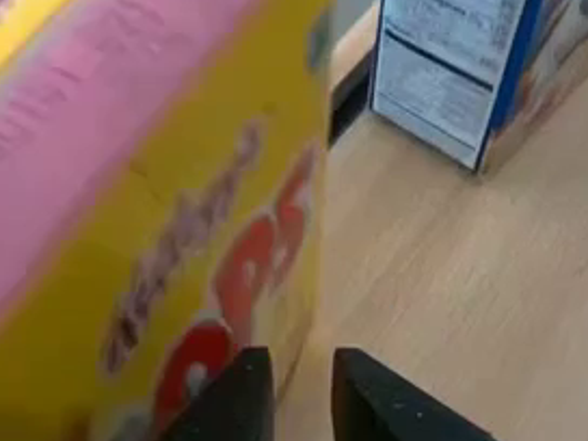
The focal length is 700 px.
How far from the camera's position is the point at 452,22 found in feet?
0.555

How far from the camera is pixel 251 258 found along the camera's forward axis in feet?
0.307

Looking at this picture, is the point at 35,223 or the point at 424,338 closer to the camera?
the point at 35,223

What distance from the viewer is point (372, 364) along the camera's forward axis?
9.9 cm

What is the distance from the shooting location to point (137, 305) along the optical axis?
2.66 inches

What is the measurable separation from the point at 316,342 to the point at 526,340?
0.052m

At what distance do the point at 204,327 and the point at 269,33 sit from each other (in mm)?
37

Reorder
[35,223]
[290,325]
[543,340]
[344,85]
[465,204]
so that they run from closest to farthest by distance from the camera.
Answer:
[35,223]
[290,325]
[543,340]
[465,204]
[344,85]

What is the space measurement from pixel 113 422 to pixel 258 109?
37 millimetres

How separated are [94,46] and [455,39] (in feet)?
0.419

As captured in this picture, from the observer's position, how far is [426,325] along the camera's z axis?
18.0 cm

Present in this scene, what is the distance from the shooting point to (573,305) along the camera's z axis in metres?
0.182

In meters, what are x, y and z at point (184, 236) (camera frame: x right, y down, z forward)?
(-0.011, 0.002, 0.072)

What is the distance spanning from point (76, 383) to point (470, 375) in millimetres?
128

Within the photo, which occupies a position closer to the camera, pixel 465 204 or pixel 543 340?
pixel 543 340

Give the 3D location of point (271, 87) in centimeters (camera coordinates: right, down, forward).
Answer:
(-0.3, -1.4, 7.7)

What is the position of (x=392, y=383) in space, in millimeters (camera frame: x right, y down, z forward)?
(13, 21, 92)

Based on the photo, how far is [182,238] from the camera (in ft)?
0.235

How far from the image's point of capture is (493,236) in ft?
0.637

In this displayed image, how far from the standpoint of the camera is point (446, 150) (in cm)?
20.1

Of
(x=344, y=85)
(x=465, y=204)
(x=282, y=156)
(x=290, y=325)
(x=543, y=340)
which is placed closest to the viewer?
(x=282, y=156)

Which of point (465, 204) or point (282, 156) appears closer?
point (282, 156)
